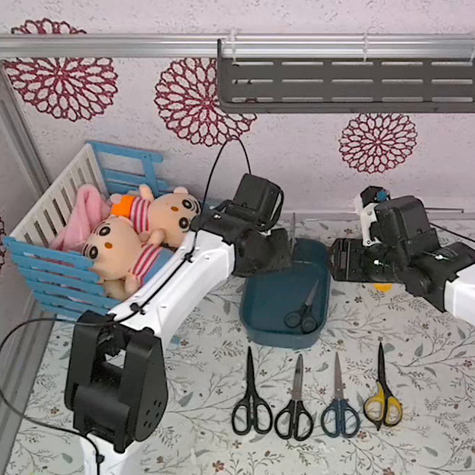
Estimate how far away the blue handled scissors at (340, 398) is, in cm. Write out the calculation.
Opposite edges: (340, 361), (340, 435)
Real size ≈ 13.7 cm
Size in pixels = 435 − 361 = 74 px
Focal length ≈ 530 px
Distance from the camera = focal length × real size ÷ size in pixels = 530 × 13.7 ÷ 74 = 98.1 cm
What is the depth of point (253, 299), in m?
1.071
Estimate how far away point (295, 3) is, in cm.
92.4
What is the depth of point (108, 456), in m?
0.573
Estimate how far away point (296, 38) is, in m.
0.945
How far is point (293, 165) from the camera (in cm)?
119.3
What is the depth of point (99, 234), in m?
0.977
